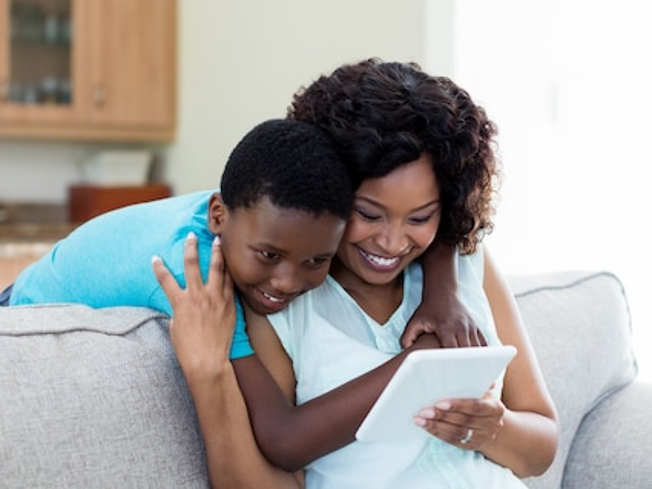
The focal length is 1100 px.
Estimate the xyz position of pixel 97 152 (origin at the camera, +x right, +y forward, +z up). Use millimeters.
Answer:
(-934, 4543, 377)

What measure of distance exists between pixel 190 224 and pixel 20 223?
3.19 m

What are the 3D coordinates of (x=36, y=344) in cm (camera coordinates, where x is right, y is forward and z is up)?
(-34, 131, -12)

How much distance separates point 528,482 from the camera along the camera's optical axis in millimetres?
1757

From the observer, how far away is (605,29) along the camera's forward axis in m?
3.21

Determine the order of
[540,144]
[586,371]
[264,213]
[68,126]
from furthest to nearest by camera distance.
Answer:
[68,126], [540,144], [586,371], [264,213]

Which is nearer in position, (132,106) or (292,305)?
(292,305)

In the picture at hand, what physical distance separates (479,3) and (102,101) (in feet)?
5.83

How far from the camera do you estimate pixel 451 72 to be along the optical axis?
296 cm

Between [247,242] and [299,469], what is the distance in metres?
0.31

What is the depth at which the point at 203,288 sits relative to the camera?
1277 millimetres

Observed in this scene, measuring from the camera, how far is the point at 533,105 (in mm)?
3108

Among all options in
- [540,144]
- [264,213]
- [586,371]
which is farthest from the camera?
[540,144]

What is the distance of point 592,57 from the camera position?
10.5ft

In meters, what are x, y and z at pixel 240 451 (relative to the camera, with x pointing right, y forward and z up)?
(-0.10, 1.27, -0.24)

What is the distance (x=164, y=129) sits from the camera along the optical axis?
14.2 ft

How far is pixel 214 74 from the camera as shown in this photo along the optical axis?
4.01 metres

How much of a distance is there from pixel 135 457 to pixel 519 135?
6.63 feet

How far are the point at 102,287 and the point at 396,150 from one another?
437 millimetres

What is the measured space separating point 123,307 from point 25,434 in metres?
0.28

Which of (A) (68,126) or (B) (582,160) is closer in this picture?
(B) (582,160)

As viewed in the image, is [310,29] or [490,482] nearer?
[490,482]

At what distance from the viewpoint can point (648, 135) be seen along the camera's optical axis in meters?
3.28
